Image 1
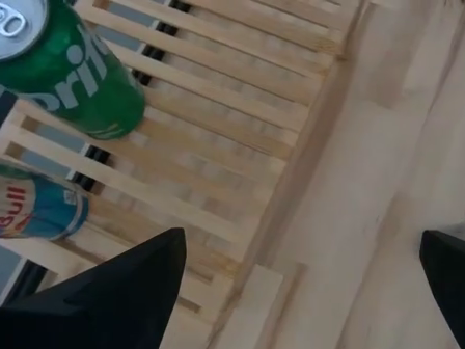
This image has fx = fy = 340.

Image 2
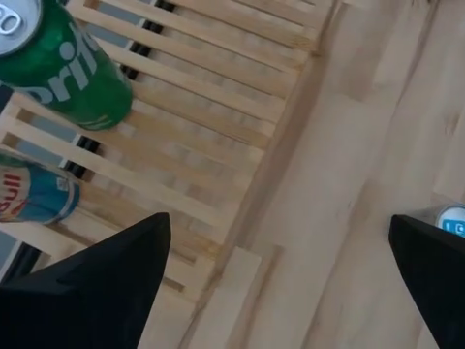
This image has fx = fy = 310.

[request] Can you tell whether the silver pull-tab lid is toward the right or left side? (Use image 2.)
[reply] left
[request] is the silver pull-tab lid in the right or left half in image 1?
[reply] left
